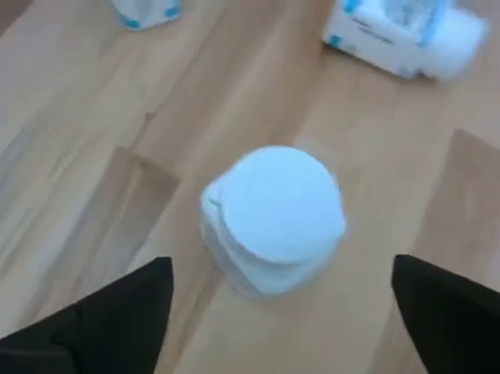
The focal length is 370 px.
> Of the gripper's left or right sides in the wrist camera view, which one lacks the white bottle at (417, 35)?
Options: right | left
left
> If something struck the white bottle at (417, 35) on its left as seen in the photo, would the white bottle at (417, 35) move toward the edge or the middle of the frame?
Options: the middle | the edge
the edge
